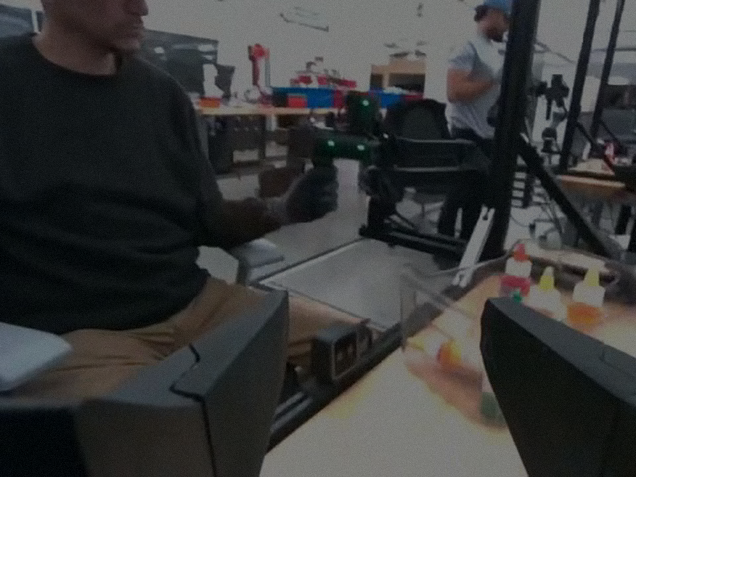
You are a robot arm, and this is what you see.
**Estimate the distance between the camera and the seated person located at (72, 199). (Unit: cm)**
Maybe 69.8 centimetres.

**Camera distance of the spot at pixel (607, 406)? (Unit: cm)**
The spot at pixel (607, 406) sits about 5.8 centimetres away.

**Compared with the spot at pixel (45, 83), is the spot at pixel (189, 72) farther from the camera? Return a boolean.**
True

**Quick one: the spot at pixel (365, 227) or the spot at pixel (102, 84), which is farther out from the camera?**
The spot at pixel (365, 227) is farther.

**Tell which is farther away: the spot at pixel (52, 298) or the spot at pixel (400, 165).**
It would be the spot at pixel (400, 165).

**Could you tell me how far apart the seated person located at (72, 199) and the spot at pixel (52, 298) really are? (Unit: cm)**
I get 16.7 centimetres.

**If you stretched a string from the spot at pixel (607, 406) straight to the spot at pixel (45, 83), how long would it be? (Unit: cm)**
It comes to 82.3 centimetres.

